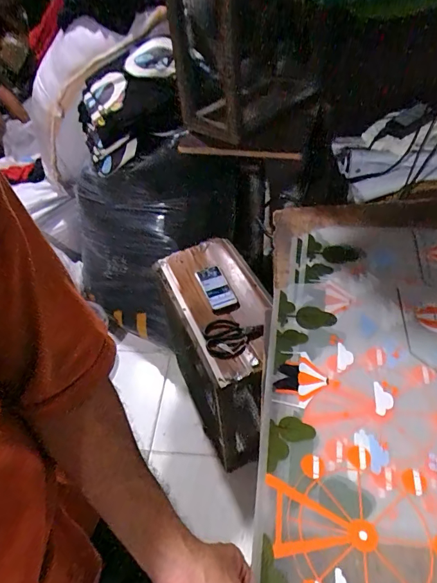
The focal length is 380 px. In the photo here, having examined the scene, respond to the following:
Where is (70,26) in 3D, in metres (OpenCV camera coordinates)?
(-0.583, -1.040, 1.514)

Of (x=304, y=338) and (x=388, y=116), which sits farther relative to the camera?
(x=388, y=116)

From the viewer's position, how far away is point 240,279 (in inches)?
42.60

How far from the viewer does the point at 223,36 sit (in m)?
1.209

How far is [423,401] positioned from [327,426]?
0.158 m

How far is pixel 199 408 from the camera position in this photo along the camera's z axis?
1411 mm

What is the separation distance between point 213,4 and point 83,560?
146.4cm

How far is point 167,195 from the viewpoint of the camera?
1371 mm

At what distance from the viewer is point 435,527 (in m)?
0.487

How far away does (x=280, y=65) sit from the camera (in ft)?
3.527

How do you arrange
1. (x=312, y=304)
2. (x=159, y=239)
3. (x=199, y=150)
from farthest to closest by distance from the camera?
(x=159, y=239) > (x=199, y=150) > (x=312, y=304)

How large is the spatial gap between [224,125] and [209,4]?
45.5cm

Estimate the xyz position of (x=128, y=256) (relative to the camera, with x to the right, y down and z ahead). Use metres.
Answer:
(-0.353, -0.137, 1.506)

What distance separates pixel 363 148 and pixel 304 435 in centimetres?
79.3

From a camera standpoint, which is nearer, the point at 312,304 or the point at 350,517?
the point at 350,517

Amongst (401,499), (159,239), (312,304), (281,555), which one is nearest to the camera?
(281,555)

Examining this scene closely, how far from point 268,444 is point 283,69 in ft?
3.225

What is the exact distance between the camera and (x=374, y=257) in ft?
2.597

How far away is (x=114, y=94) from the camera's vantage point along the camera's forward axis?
1.311 meters

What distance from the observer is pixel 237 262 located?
1128 mm

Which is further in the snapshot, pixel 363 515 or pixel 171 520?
pixel 363 515

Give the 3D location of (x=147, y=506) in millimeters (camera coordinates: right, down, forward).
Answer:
(-72, 217, 390)

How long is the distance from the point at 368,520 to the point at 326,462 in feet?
0.274
